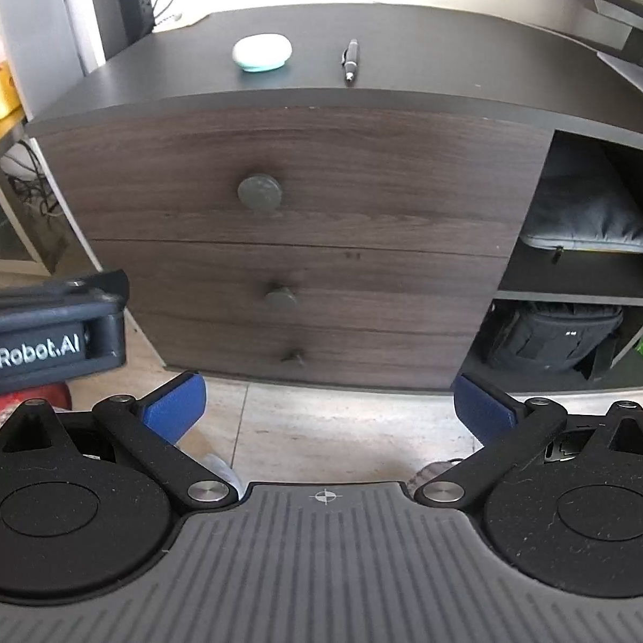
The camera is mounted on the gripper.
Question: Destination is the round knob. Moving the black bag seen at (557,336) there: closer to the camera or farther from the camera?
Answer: closer

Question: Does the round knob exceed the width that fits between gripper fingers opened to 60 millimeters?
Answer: No.

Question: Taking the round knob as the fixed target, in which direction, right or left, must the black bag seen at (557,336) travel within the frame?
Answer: left

